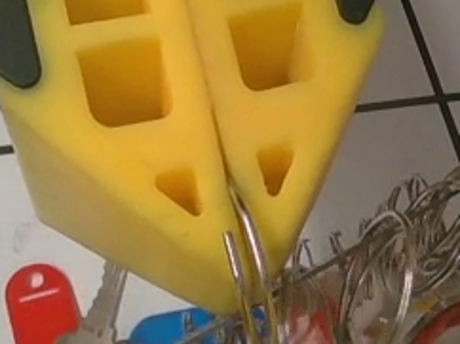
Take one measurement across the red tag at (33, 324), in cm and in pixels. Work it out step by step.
True size ≈ 2.4 cm
Edges: (10, 330), (78, 313)
Apparent size = √((78 − 10)² + (330 − 313)²) = 70 px
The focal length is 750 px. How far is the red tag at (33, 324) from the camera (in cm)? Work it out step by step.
Distance = focal length × true size ÷ apparent size = 750 × 2.4 ÷ 70 = 25.7 cm
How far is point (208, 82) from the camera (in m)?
0.09
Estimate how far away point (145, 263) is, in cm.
9.9
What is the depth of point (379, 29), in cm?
9.7
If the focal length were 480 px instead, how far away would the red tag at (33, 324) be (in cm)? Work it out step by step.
Distance = focal length × true size ÷ apparent size = 480 × 2.4 ÷ 70 = 16.5 cm
